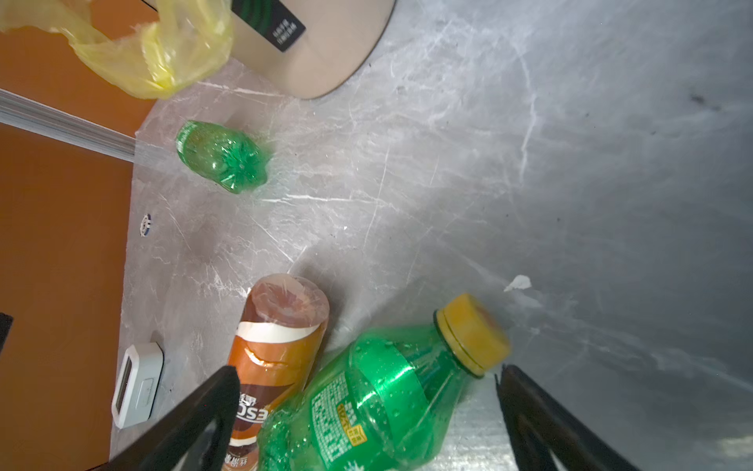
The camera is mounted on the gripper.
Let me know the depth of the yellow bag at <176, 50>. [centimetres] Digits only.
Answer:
15.3
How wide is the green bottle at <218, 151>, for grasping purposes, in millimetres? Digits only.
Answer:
52
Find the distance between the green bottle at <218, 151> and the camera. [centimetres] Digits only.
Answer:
25.1
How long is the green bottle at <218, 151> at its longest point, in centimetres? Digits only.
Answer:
10.6
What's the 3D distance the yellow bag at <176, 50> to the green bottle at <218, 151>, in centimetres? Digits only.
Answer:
10.7
